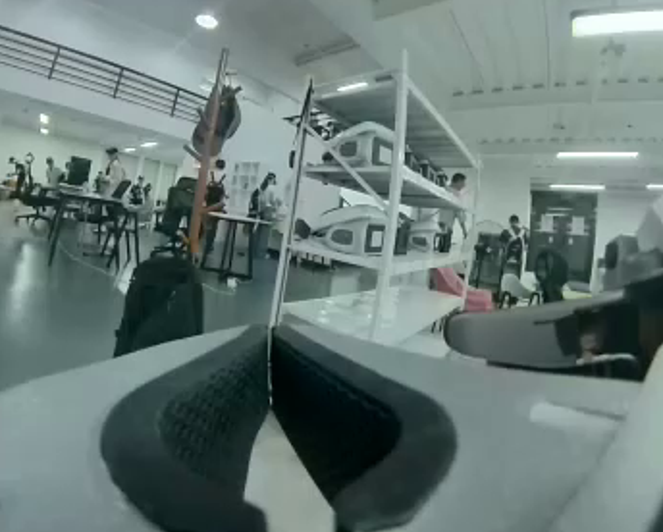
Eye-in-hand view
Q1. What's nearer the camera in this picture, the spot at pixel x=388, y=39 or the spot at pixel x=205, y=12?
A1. The spot at pixel x=388, y=39.

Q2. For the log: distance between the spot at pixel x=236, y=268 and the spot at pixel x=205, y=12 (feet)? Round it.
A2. About 18 ft.

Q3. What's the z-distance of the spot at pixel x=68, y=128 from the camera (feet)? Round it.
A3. About 12 ft.

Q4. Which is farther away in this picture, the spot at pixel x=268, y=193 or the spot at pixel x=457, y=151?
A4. The spot at pixel x=268, y=193.

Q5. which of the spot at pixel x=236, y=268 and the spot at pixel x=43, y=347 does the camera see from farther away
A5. The spot at pixel x=236, y=268.

